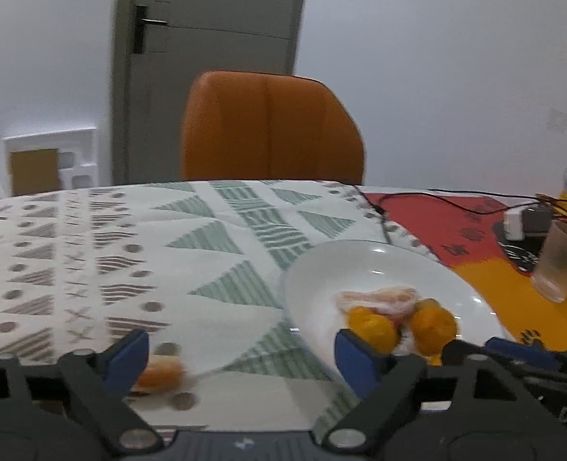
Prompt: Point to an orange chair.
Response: (271, 126)

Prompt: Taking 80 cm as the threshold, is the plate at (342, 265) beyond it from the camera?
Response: No

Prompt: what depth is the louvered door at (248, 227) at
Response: Louvered door not visible

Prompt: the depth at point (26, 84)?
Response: Around 117.3 cm

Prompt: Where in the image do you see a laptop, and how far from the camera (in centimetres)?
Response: Laptop not found

